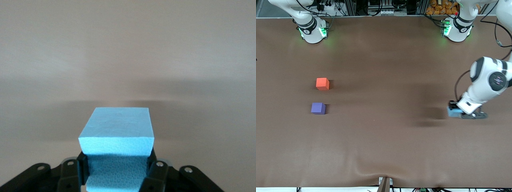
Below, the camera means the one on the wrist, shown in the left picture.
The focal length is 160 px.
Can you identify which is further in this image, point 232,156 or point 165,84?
point 232,156

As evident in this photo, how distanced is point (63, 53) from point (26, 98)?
0.346 ft

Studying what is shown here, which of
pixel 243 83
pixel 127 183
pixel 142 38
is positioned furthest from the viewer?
pixel 243 83

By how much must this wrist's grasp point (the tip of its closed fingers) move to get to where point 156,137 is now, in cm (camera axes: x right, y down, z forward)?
(6.2, 1.4, 13.4)

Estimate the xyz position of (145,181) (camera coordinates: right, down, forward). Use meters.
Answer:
(0.010, 0.049, 0.091)

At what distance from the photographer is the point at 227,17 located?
27.5 centimetres

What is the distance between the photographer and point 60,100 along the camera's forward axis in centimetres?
27.9

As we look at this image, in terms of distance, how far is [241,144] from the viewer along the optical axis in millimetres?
310

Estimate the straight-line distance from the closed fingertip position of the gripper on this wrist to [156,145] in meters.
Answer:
0.154

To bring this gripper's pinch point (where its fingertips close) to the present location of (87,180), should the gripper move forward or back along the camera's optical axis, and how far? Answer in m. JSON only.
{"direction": "back", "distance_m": 0.027}

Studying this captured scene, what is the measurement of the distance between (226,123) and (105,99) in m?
0.240

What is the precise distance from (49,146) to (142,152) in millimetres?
230

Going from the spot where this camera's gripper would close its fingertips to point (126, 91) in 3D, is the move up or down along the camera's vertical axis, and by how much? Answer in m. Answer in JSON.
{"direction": "up", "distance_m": 0.074}

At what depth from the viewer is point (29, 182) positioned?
0.096m

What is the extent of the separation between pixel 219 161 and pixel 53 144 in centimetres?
33.0

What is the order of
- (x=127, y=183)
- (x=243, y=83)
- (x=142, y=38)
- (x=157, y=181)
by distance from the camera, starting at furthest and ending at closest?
(x=243, y=83)
(x=142, y=38)
(x=127, y=183)
(x=157, y=181)

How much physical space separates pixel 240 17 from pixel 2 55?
422 millimetres

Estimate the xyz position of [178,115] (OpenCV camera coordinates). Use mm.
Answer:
(93, 33, 295)

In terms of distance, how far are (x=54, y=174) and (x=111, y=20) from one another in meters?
0.245

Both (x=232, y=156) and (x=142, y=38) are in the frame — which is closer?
(x=142, y=38)

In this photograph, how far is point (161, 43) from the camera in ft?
0.902

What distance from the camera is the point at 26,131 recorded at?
28.4 centimetres

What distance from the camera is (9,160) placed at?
28.9cm

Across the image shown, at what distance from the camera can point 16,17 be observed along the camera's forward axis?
25.7 cm

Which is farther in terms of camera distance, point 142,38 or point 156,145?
point 156,145

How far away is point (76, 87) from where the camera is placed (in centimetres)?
27.8

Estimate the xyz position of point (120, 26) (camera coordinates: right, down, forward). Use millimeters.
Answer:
(-14, -123, 268)
